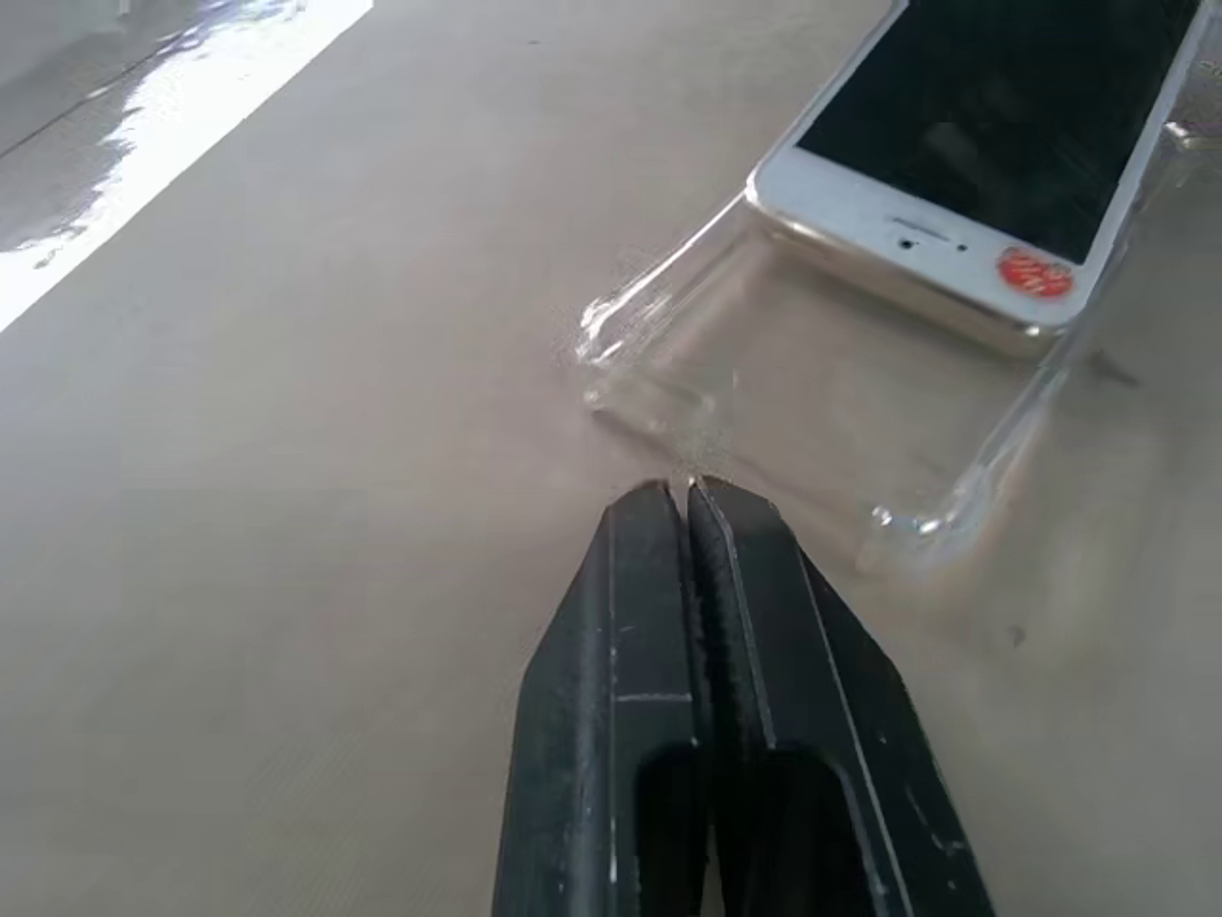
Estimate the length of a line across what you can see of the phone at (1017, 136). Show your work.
Actual size ≈ 5.1 cm
Endpoints: (851, 63), (1137, 189)
Apparent size = √((1137 − 851)² + (189 − 63)²) = 313 px
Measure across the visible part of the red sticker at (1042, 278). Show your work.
Actual size ≈ 1.1 cm
Endpoints: (999, 260), (1069, 290)
Apparent size = √((1069 − 999)² + (290 − 260)²) = 76 px
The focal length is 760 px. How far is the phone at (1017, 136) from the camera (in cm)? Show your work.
Depth = focal length × actual size ÷ apparent size = 760 × 5.1 ÷ 313 = 12.4 cm
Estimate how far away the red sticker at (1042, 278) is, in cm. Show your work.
Depth = focal length × actual size ÷ apparent size = 760 × 1.1 ÷ 76 = 11.0 cm
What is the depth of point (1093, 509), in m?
0.10
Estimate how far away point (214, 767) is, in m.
0.09
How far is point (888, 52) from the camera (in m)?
0.14
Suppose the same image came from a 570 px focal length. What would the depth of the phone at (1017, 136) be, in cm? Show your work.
Depth = focal length × actual size ÷ apparent size = 570 × 5.1 ÷ 313 = 9.3 cm
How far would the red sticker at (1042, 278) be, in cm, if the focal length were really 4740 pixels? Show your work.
Depth = focal length × actual size ÷ apparent size = 4740 × 1.1 ÷ 76 = 68.6 cm
